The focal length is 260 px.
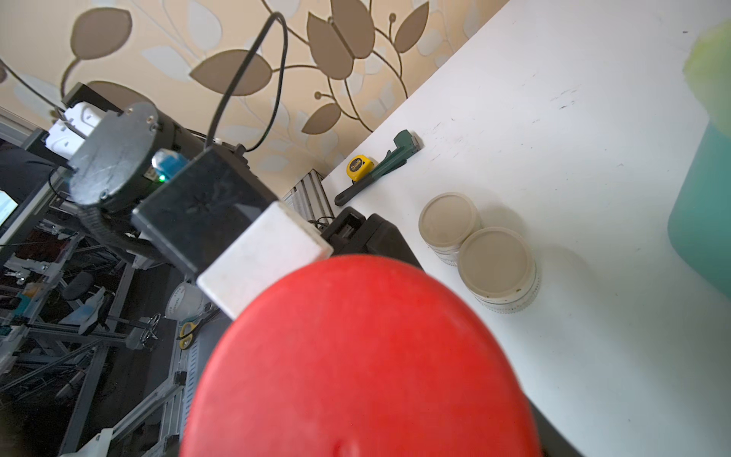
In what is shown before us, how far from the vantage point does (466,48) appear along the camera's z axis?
59.5cm

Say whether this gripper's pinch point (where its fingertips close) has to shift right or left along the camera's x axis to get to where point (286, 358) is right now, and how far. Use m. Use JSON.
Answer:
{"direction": "left", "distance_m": 0.018}

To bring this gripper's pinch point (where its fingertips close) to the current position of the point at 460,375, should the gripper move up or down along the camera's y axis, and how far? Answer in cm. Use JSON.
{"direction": "up", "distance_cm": 2.3}

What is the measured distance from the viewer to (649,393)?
0.234 m

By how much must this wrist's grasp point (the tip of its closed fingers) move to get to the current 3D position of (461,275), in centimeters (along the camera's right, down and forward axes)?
(10.4, 0.5, 20.4)

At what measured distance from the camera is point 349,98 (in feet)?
2.146

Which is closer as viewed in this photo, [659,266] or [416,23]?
[659,266]

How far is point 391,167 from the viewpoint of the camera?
0.547 meters

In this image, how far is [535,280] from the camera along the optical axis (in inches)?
11.42

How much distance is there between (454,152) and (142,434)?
98.4 centimetres

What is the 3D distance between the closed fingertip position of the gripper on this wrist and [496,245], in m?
0.246

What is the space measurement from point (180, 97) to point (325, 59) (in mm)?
315

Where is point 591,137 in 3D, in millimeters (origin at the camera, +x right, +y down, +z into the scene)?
(306, -112, 357)

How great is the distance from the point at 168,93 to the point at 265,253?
2.104 feet

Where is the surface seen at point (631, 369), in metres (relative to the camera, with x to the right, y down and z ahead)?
(0.250, 0.131, 0.246)

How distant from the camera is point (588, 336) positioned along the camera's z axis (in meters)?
0.271

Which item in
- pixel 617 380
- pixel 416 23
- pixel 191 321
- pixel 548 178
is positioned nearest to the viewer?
pixel 617 380

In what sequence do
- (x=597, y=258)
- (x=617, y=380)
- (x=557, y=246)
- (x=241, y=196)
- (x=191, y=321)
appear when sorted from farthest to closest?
(x=191, y=321)
(x=557, y=246)
(x=597, y=258)
(x=617, y=380)
(x=241, y=196)

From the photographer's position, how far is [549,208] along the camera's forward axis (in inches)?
13.65

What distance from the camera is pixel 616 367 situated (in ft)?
0.826

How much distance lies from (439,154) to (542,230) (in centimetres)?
22.7

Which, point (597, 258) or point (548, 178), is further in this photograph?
point (548, 178)

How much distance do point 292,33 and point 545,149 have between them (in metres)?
0.524

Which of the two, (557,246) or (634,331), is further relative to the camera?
(557,246)

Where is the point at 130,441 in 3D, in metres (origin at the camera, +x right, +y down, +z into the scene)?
(-0.631, 0.531, 0.669)

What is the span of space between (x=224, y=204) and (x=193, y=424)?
4.9cm

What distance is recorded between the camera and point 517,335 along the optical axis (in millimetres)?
306
